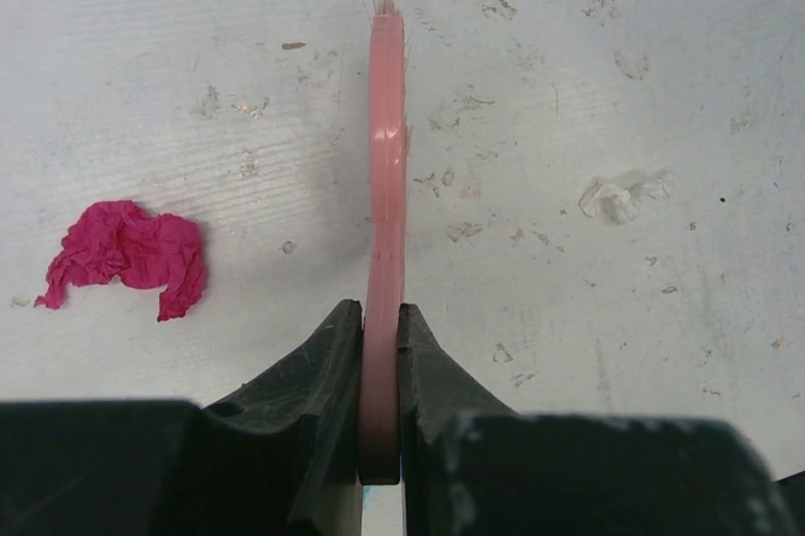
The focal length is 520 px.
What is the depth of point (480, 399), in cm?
8.2
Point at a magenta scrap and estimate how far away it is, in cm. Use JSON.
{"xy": [128, 254], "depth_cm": 26.3}
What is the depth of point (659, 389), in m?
0.343
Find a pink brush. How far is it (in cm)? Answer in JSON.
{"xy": [385, 175], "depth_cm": 15.1}
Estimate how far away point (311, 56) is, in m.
0.286
